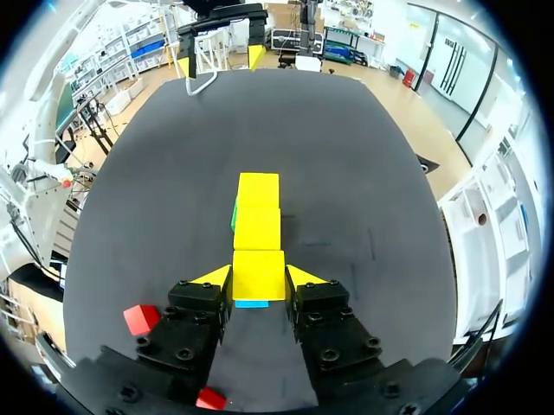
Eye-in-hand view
<question>Tell me if the bright yellow cube at (258,188) would slide into a 0.5 inches opening without touching the sides. Return a boolean.</question>
<answer>False</answer>
<question>Give the depth of the bright yellow cube at (258,188) relative to the camera.</question>
<answer>The bright yellow cube at (258,188) sits about 4.9 inches away.</answer>
